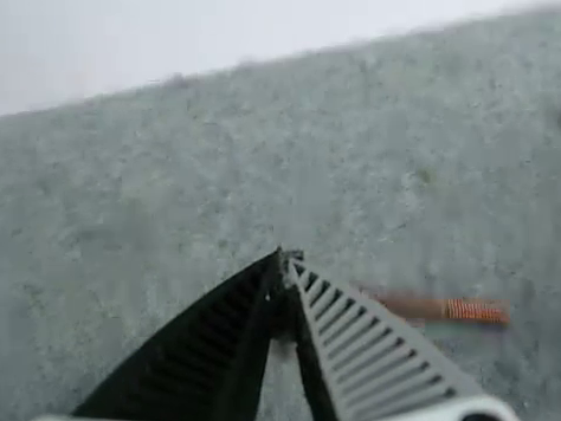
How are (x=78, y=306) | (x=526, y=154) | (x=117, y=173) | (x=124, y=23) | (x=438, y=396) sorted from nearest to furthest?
(x=438, y=396) → (x=78, y=306) → (x=526, y=154) → (x=117, y=173) → (x=124, y=23)

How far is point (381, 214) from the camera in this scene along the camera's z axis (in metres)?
0.303

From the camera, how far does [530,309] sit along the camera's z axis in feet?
0.802

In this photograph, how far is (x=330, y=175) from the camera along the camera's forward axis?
0.335 m

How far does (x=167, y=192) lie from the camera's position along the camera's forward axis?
13.64 inches

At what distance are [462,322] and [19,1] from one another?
382 mm

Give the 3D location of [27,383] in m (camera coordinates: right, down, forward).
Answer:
(-0.117, 0.080, 0.259)

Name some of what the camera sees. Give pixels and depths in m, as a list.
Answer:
- single bolt [436, 310]: 0.251 m

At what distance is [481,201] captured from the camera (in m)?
0.298

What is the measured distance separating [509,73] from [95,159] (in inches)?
12.27

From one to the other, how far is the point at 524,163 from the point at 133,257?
0.238 meters

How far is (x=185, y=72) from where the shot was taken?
0.459 meters

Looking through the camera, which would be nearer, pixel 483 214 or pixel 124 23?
pixel 483 214

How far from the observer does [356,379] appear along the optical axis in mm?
90

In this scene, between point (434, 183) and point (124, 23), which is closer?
point (434, 183)

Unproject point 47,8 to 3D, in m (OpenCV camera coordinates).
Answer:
(-0.176, -0.153, 0.410)

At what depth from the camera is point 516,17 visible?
0.457 m

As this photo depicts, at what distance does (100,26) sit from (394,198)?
275mm
